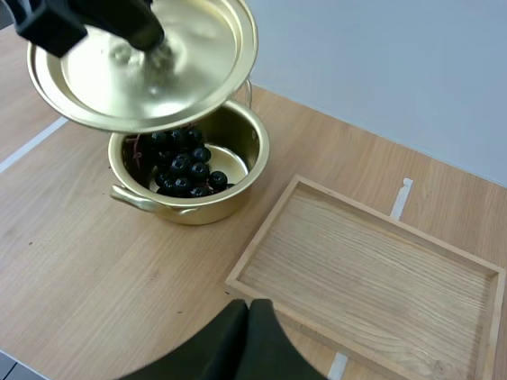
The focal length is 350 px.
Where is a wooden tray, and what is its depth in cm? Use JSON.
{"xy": [360, 261], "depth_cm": 38.2}
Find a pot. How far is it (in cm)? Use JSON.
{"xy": [194, 215], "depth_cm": 36.4}
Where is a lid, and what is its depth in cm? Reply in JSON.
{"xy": [203, 63], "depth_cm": 26.4}
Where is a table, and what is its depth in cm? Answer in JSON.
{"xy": [82, 261], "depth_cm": 35.9}
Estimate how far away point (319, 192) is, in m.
0.413
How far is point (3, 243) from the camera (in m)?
0.360
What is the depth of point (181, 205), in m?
0.316
